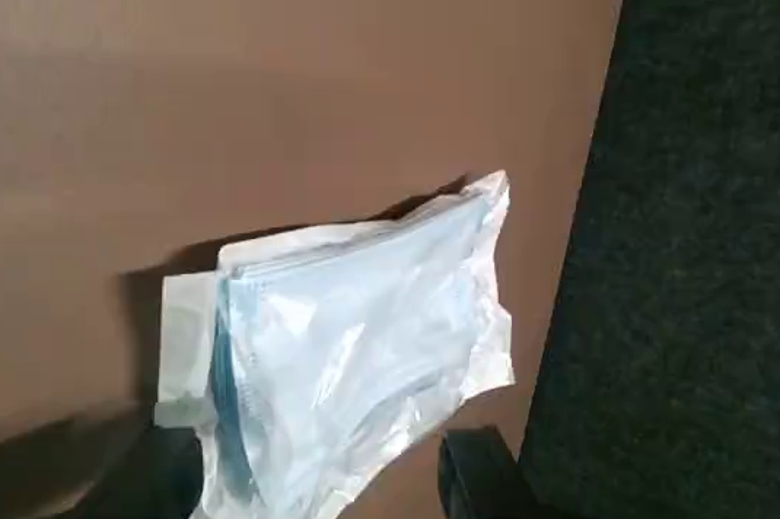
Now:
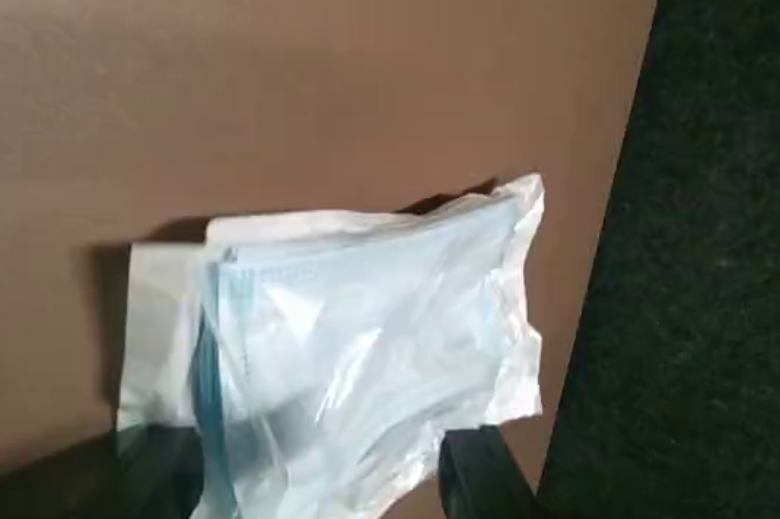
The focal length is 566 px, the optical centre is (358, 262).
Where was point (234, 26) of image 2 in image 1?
[252, 70]
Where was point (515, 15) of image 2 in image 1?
[482, 53]
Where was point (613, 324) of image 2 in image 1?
[580, 330]
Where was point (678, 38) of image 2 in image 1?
[635, 69]
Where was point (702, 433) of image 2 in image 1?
[661, 432]
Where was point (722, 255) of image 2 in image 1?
[677, 266]
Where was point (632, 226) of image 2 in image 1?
[596, 239]
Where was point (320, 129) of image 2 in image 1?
[317, 150]
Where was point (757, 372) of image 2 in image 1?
[709, 373]
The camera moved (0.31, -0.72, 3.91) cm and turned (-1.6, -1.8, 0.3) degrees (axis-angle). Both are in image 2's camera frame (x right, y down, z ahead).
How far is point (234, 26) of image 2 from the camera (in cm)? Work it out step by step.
Same point in image 1: (252, 70)
Lens distortion: small
Without the rotation = (252, 70) rotated by (1.6, 1.8, -0.3) degrees = (268, 54)
Disparity in x = 268 - 234 = 34 px
Pixels from centre = 268 - 358 = -90 px
Depth = (focal length * move right - pixels from centre * move ahead) / disparity = (566 * 0.31 - (-90) * 3.91) / 34 = (175.46 - (-351.9)) / 34 = 527.36 / 34 = 15.5 cm
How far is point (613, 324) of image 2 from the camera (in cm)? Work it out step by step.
Same point in image 1: (580, 330)
Lens distortion: small
Without the rotation = (580, 330) rotated by (1.6, 1.8, -0.3) degrees = (600, 314)
Disparity in x = 600 - 613 = -13 px
Pixels from centre = 600 - 358 = 242 px
Depth = (focal length * move right - pixels from centre * move ahead) / disparity = (566 * 0.31 - 242 * 3.91) / (-13) = (175.46 - 946.22) / (-13) = -770.76 / (-13) = 59.3 cm
